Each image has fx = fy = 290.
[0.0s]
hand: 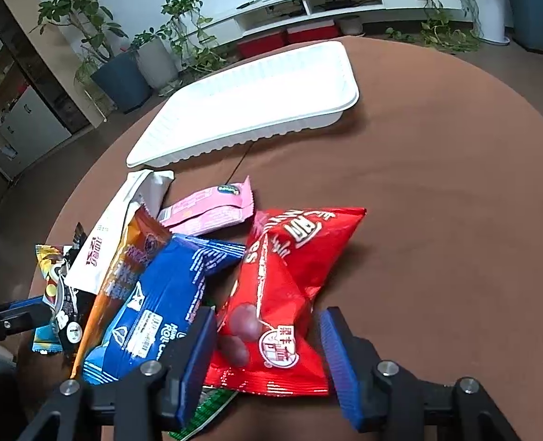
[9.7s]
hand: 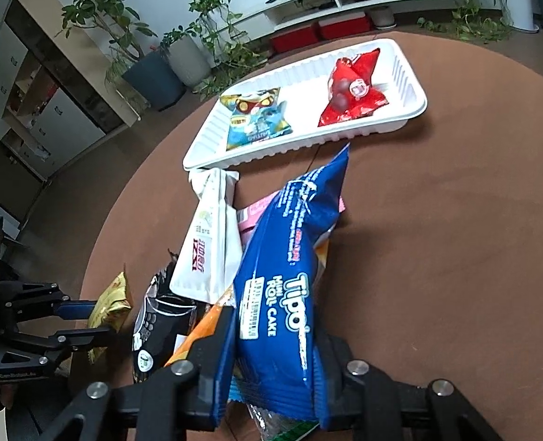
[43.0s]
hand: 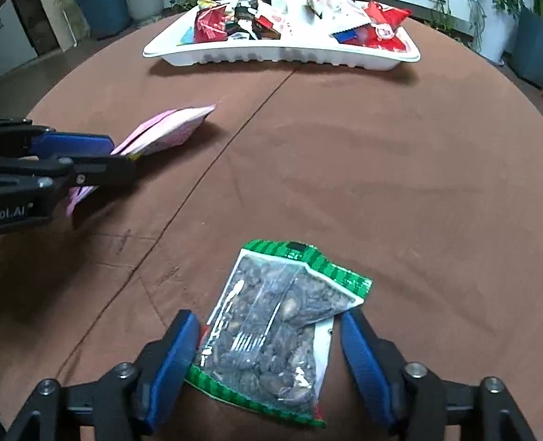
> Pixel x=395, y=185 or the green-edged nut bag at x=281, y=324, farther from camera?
Pixel x=395, y=185 is the farther one.
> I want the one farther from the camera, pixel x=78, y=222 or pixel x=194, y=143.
That would be pixel x=194, y=143.
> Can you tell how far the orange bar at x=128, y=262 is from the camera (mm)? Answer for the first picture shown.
Roughly 168 millimetres from the viewpoint.
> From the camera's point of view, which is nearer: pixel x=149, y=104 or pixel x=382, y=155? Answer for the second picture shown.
Pixel x=382, y=155, I think.
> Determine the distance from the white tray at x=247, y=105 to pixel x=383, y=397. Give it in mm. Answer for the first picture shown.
361 millimetres or so.
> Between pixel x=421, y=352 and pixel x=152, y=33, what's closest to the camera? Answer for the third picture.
Pixel x=421, y=352 is closest.
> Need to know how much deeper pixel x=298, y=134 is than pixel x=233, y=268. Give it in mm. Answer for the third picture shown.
52 millimetres behind.
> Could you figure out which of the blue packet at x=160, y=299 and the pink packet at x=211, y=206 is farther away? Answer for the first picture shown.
The pink packet.
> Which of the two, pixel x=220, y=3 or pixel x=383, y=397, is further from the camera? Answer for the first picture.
pixel x=220, y=3
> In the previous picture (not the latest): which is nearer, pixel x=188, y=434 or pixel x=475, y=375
Pixel x=475, y=375 is closest.
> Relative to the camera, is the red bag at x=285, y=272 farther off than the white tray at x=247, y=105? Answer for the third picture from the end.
no
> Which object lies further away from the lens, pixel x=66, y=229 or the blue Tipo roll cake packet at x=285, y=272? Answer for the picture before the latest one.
It's pixel x=66, y=229.
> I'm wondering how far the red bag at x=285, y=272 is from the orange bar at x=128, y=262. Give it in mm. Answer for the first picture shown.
Somewhere around 106 millimetres.
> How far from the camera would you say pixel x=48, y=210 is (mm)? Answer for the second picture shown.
Its depth is about 2767 millimetres.
